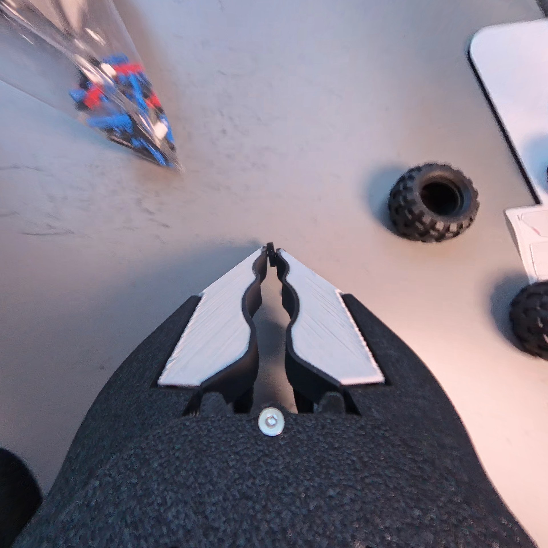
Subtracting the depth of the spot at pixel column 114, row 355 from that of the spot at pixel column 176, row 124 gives 35 millimetres.
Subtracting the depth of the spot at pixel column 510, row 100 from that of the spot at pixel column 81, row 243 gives -36 millimetres.
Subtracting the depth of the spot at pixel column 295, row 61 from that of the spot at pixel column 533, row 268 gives -29 millimetres.
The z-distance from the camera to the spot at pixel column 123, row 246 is 161 millimetres.
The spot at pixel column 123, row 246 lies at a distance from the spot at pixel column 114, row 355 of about 72 millimetres.
